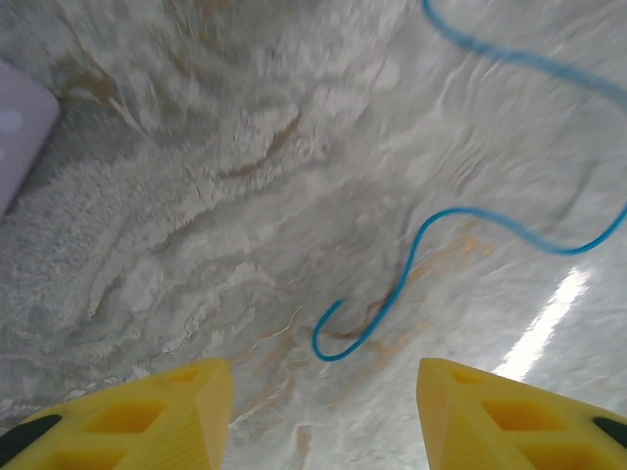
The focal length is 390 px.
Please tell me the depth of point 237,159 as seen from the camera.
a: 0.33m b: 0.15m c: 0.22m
b
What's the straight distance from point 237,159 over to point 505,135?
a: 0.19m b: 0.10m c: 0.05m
b
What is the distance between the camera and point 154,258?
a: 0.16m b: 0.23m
a
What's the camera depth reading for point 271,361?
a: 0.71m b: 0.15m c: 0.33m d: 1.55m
b
